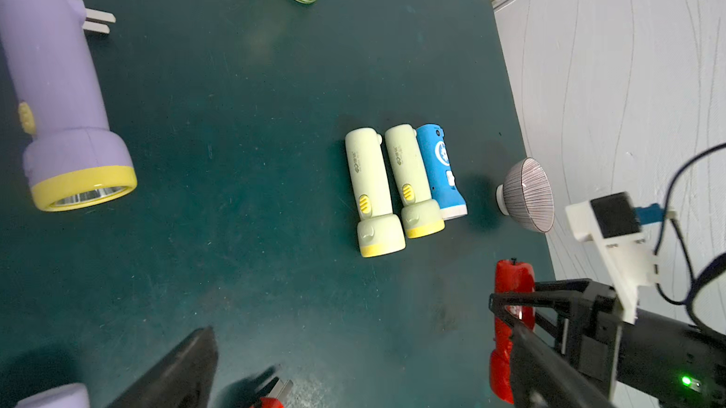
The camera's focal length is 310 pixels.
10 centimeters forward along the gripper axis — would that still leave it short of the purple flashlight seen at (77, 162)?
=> no
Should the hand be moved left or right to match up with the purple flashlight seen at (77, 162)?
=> left
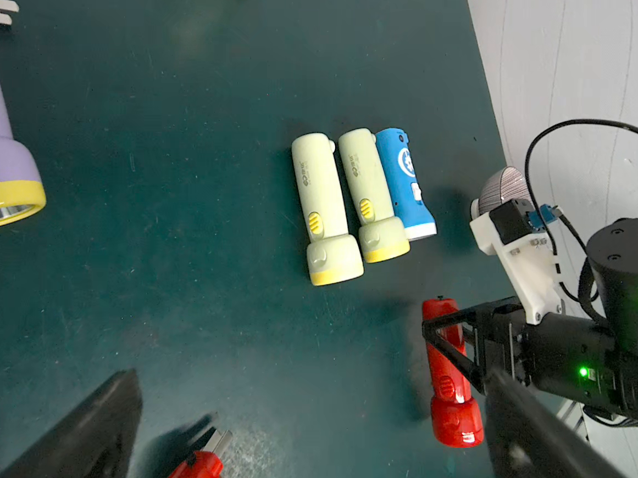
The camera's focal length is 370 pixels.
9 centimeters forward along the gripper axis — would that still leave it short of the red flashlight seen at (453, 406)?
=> yes
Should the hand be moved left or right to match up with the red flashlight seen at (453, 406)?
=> right
